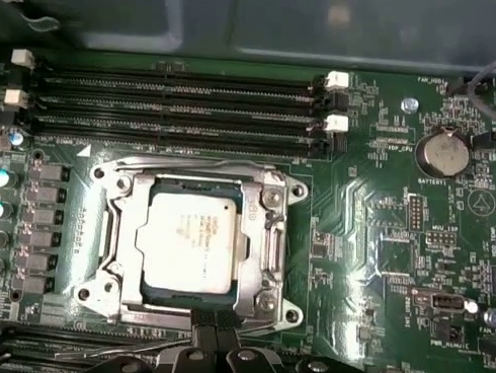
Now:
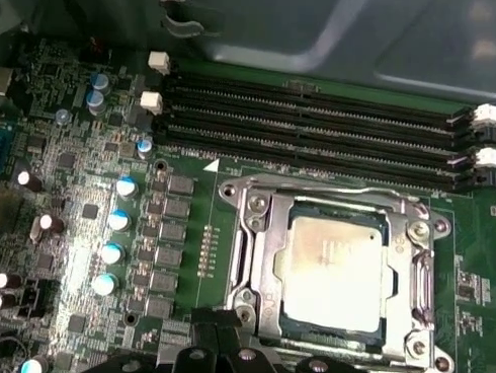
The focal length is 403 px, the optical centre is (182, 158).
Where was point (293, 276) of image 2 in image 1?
[153, 248]
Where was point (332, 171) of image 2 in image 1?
[197, 147]
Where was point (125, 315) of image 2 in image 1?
[10, 293]
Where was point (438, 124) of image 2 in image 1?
[298, 92]
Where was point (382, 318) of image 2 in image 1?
[233, 280]
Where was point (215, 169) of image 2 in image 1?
[87, 154]
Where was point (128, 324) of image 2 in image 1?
[13, 300]
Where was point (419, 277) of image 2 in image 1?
[271, 240]
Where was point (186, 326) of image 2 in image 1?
[64, 299]
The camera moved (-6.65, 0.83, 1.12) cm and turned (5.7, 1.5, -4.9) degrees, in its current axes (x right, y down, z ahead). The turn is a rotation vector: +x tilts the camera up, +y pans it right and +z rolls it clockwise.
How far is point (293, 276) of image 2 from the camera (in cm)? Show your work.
Match in image 1: (153, 248)
Lens distortion: small
With the camera's turn undone = (153, 248) rotated by (-5.7, -1.5, 4.9) degrees = (132, 288)
Disparity in x = 132 − 293 = -161 px
Pixels from centre = 132 − 182 = -50 px
Depth = (focal length × move right − pixels from centre × move ahead) ÷ disparity = (403 × (-6.65) − (-50) × 1.12) ÷ (-161) = (-2679.95 − (-56)) ÷ (-161) = -2623.95 ÷ (-161) = 16.3 cm
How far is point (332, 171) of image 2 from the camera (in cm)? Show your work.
Match in image 1: (197, 147)
Lens distortion: small
With the camera's turn undone = (197, 147) rotated by (-5.7, -1.5, 4.9) degrees = (186, 188)
Disparity in x = 186 − 332 = -146 px
Pixels from centre = 186 − 182 = 4 px
Depth = (focal length × move right − pixels from centre × move ahead) ÷ disparity = (403 × (-6.65) − 4 × 1.12) ÷ (-146) = (-2679.95 − 4.48) ÷ (-146) = -2684.43 ÷ (-146) = 18.4 cm
